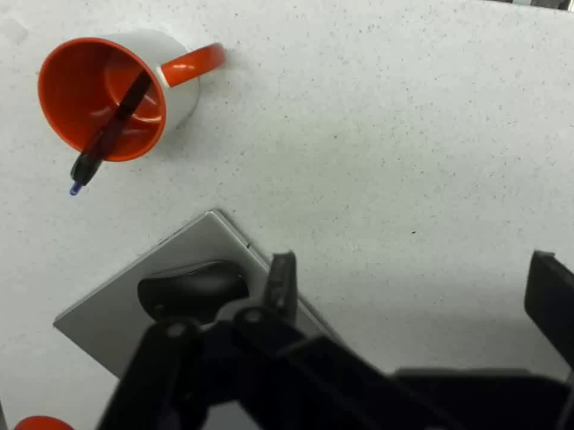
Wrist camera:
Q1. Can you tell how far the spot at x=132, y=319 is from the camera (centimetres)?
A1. 47.8 centimetres

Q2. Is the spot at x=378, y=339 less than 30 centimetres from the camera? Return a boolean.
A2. false

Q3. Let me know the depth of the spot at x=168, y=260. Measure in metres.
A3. 0.443 metres

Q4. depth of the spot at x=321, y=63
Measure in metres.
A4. 0.373 metres

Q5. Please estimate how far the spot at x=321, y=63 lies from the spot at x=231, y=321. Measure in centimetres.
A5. 30.4 centimetres

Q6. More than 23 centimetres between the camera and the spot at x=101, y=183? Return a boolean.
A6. true

